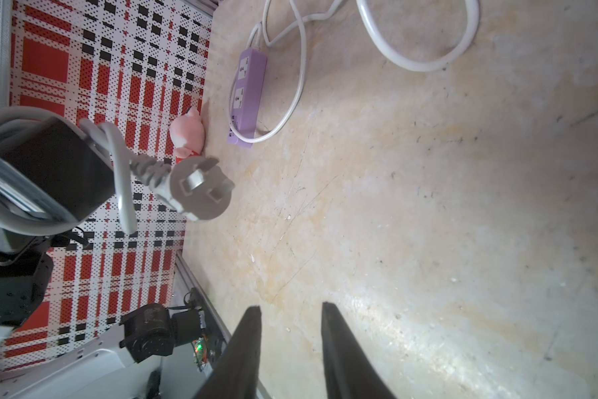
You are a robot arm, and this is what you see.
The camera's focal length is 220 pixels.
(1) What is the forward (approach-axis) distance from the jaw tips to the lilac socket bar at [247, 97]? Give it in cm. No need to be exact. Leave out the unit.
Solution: 37
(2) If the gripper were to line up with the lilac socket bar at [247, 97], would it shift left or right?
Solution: left
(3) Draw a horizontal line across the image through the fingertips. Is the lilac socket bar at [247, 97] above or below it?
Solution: above
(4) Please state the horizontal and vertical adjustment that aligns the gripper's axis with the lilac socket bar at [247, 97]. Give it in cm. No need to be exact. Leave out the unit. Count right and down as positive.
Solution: -8, -6
